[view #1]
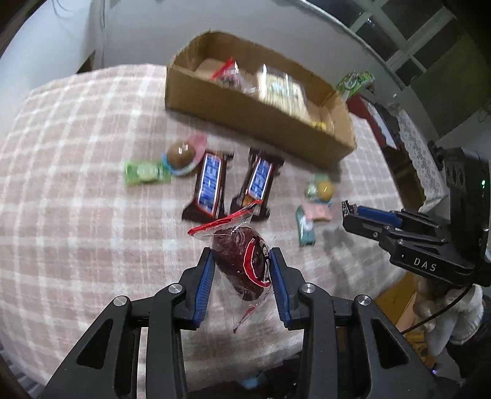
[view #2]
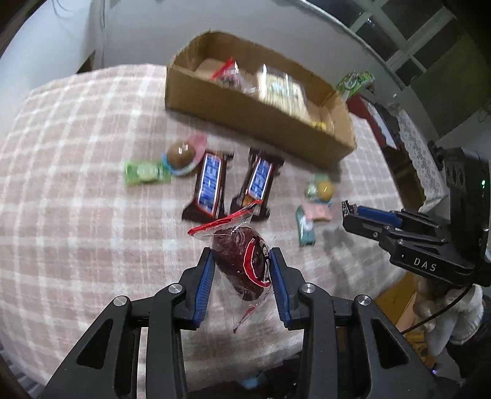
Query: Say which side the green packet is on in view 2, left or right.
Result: Left.
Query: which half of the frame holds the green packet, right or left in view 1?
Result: Left.
